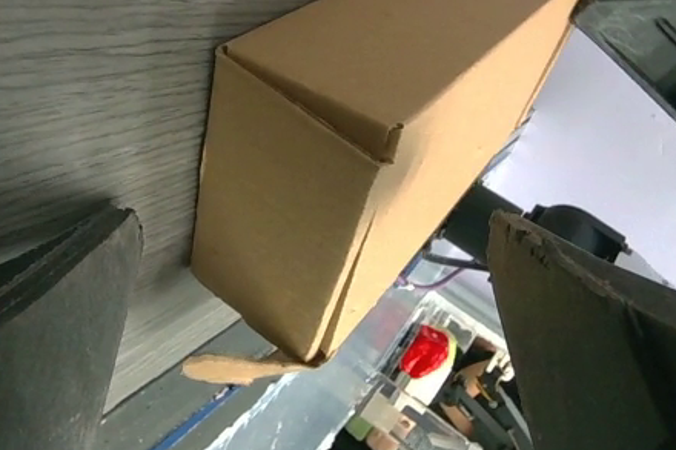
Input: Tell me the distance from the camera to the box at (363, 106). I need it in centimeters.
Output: Depth: 13.2 cm.
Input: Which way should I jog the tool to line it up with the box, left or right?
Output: Going by the photo, right.
